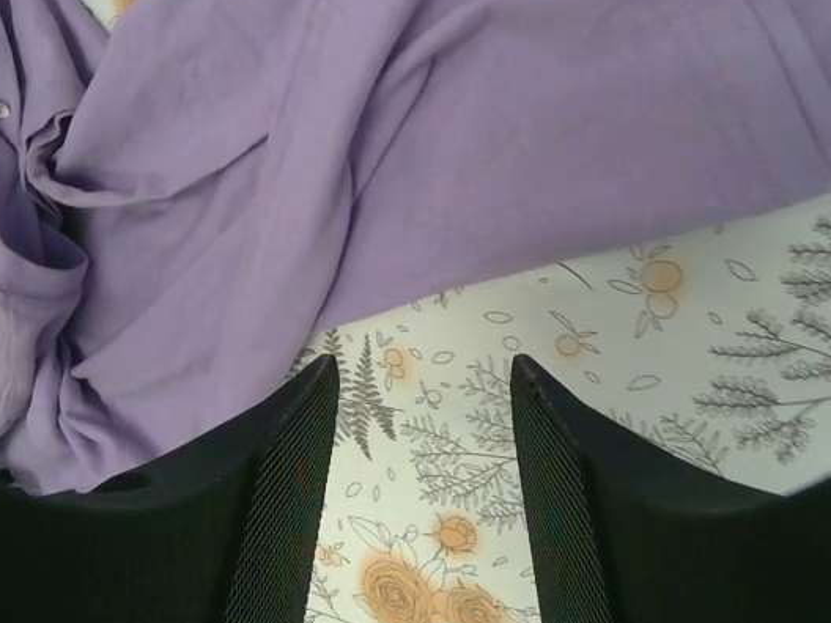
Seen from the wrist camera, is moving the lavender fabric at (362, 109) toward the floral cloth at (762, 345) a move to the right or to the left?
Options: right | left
right
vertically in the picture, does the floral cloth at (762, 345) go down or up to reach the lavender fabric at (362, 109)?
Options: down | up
up
